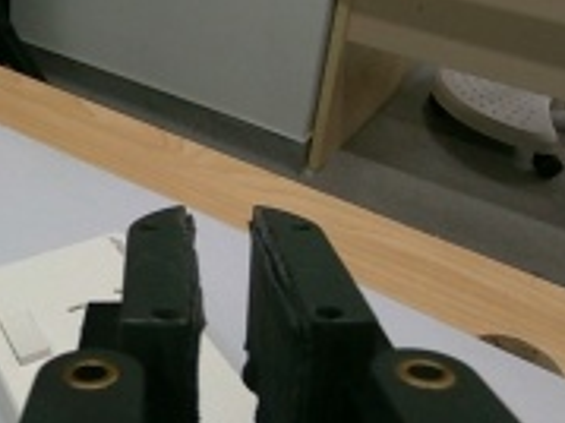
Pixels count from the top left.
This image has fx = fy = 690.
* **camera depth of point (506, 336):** 39 centimeters.
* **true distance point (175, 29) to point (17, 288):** 141 centimeters.
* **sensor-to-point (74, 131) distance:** 50 centimeters.
